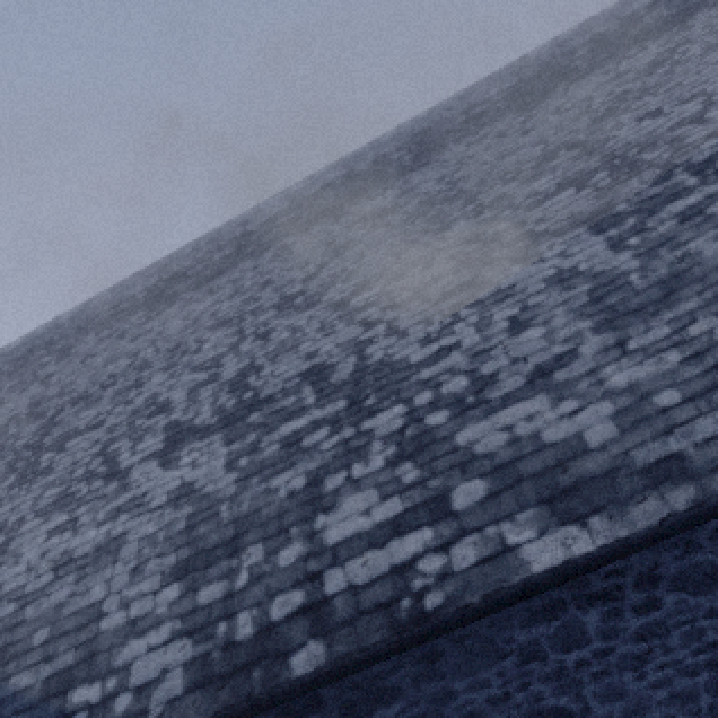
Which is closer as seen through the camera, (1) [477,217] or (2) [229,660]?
(2) [229,660]

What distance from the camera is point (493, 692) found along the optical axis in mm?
5422

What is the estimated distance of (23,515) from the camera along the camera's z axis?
9.48 metres

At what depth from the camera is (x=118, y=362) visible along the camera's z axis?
1166 centimetres

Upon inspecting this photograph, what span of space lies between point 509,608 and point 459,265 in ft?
15.7

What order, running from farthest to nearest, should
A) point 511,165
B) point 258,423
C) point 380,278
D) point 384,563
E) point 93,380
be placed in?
1. point 93,380
2. point 511,165
3. point 380,278
4. point 258,423
5. point 384,563

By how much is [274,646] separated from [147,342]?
679cm

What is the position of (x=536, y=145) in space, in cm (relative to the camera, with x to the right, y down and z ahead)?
(250, -288, 1053)

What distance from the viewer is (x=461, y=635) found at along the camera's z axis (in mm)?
5528

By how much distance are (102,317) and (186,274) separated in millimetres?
1704

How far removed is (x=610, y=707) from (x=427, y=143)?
9.27 meters

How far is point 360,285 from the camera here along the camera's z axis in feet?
32.5

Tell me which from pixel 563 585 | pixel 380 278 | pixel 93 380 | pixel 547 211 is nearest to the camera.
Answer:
pixel 563 585

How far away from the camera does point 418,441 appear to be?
698cm

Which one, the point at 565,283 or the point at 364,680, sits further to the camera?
the point at 565,283

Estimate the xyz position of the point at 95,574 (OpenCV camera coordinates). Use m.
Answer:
(-2.85, 2.37, 7.86)

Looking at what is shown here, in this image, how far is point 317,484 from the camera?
7.21m

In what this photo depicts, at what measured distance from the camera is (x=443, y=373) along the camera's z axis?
7.61 metres

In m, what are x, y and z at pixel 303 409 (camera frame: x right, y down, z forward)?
(-0.60, 0.62, 8.32)

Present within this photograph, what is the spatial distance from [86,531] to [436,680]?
15.9ft

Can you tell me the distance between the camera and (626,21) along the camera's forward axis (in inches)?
461

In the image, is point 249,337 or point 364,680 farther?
point 249,337

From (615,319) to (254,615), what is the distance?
4417 millimetres
